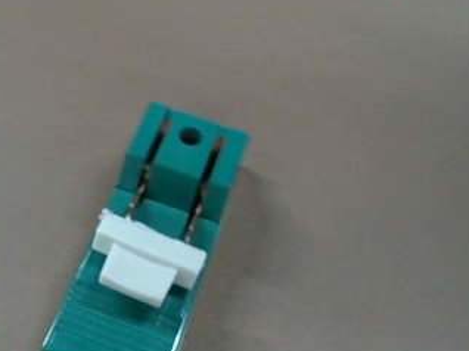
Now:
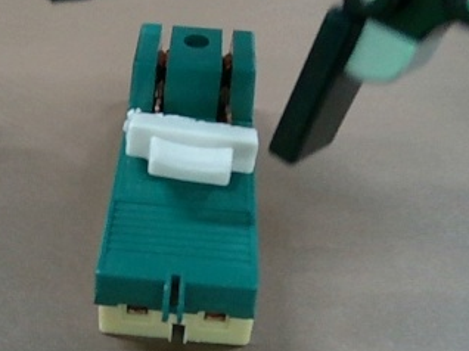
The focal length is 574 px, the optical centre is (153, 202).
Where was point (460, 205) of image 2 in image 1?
[395, 323]
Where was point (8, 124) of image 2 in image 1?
[28, 139]
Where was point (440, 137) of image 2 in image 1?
[412, 243]
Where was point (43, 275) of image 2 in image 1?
[18, 306]
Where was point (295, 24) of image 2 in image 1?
[333, 70]
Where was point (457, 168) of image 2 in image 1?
[412, 282]
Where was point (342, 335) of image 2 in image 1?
out of view
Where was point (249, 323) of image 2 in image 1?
out of view
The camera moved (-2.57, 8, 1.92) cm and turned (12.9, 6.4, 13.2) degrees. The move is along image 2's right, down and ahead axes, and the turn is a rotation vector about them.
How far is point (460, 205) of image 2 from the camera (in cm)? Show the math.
Match in image 1: (395, 323)
Lens distortion: small
With the camera's turn undone = (395, 323) rotated by (-12.9, -6.4, -13.2) degrees = (372, 403)
Shift in y = 403 - 205 = 198 px
Pixels from centre = 403 - 202 = 201 px
Depth = (focal length * move down - pixels from centre * move ahead) / shift = (574 * 8 - 201 * 1.92) / 198 = (4592 - 385.92) / 198 = 4206.08 / 198 = 21.2 cm
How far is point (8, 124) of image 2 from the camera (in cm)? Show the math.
Match in image 1: (28, 139)
Lens distortion: small
With the camera's turn undone = (28, 139) rotated by (-12.9, -6.4, -13.2) degrees = (-38, 307)
Shift in y = 307 - 124 = 183 px
Pixels from centre = 307 - 202 = 105 px
Depth = (focal length * move down - pixels from centre * move ahead) / shift = (574 * 8 - 105 * 1.92) / 183 = (4592 - 201.6) / 183 = 4390.4 / 183 = 24.0 cm
